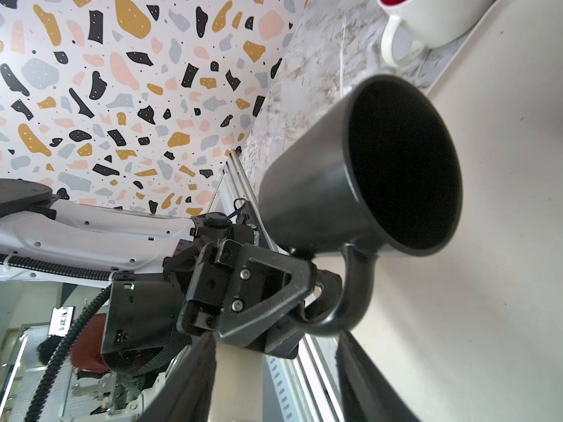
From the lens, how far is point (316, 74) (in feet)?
1.445

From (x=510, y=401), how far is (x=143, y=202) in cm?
83.5

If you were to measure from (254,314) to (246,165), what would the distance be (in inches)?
20.20

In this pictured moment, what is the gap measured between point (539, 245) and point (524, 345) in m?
0.072

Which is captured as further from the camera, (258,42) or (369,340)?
(258,42)

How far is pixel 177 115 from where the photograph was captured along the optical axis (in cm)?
61.6

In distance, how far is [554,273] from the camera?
0.586 feet

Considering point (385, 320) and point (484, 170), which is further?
point (385, 320)

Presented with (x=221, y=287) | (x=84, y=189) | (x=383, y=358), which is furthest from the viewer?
(x=84, y=189)

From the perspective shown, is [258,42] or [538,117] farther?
[258,42]

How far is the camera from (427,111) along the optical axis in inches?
4.65

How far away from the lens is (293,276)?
0.457 feet

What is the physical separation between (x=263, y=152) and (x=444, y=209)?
480mm

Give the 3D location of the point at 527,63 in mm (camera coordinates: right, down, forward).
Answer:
(209, -118, 206)

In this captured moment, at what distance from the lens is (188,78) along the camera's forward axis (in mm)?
573

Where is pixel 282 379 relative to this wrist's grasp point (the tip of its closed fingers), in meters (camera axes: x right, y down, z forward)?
(0.005, 0.211, 0.299)

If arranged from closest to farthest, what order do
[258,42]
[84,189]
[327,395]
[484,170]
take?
[484,170]
[327,395]
[258,42]
[84,189]

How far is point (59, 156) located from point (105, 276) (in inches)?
20.28

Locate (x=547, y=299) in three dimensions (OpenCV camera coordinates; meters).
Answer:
(0.195, 0.061, 0.180)

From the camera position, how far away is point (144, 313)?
20.5 cm

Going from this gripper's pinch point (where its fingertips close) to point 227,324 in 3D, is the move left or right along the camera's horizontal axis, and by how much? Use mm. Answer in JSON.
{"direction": "left", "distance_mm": 33}

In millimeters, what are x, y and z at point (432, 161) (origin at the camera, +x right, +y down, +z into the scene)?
(79, -24, 126)

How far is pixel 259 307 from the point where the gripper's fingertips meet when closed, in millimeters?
53

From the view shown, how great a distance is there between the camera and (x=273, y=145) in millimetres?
530

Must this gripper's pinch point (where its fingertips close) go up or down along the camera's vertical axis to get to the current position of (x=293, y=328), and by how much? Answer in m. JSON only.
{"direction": "down", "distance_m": 0.021}

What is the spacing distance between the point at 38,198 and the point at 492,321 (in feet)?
1.664

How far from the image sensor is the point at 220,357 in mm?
170
